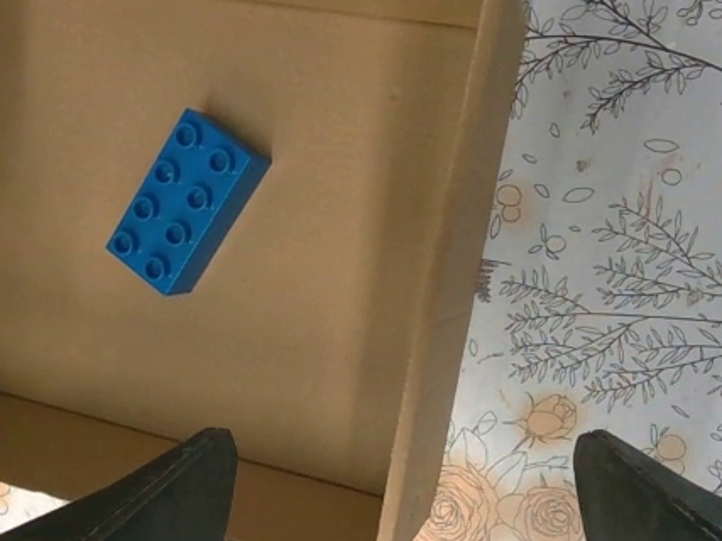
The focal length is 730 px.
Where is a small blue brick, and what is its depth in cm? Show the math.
Location: (186, 198)
Endpoints: (140, 277), (231, 132)
Span in the image = √((231 − 140)² + (277 − 132)²) = 171 px
True span ≈ 6.4 cm
Distance = focal length × true span ÷ span in the image = 730 × 6.4 ÷ 171 = 27.3 cm
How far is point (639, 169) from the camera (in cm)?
25.5
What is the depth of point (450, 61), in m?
0.26
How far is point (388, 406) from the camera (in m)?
0.29
